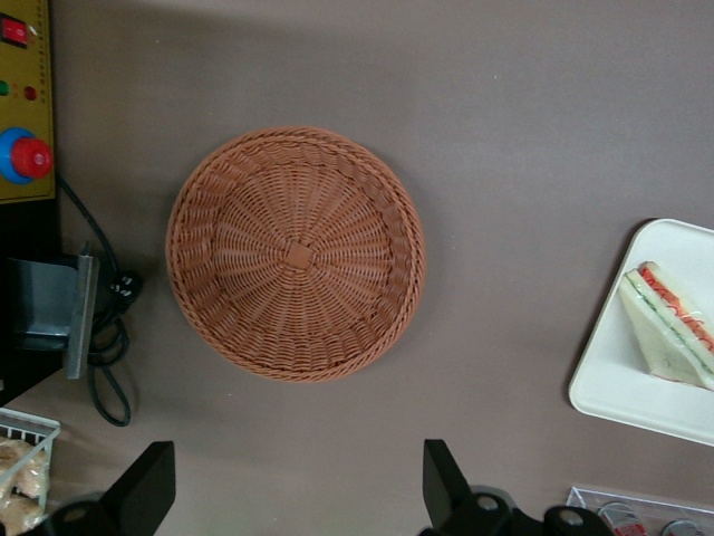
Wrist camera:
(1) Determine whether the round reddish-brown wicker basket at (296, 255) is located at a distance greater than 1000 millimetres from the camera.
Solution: No.
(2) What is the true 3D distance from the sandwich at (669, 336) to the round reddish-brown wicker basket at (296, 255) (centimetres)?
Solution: 44.5 centimetres.
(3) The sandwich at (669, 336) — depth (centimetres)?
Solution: 49.7 centimetres.
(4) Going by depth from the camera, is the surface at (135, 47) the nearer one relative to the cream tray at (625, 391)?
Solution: Yes.
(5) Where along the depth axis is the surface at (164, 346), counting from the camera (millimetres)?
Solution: 573 millimetres.
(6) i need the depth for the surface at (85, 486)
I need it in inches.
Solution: 25.1 inches.
